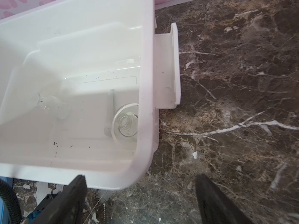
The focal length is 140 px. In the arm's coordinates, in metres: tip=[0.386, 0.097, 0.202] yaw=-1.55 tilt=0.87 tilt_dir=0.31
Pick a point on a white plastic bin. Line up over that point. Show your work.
White plastic bin: at (41, 166)
Going straight down, the gripper lands at: (146, 178)
Offset right in the image ≈ -0.107 m
Offset up in the image ≈ 0.006 m
Image right, in the arm's axes = (cos(yaw), sin(yaw)) = (cos(-1.55), sin(-1.55)) = (0.021, -1.000)
Image up, in the arm's axes = (-sin(yaw), cos(yaw)) = (1.000, 0.021)
Move = offset right × image right + offset up × image up = -0.107 × (0.021, -1.000) + 0.006 × (1.000, 0.021) = (0.004, 0.107) m
New position = tip + move = (0.386, 0.097) + (0.004, 0.107) = (0.390, 0.204) m
Length of the move = √(0.004² + 0.107²) = 0.107 m
Lined up already (within 0.02 m)? 0.107 ≥ 0.02, so no
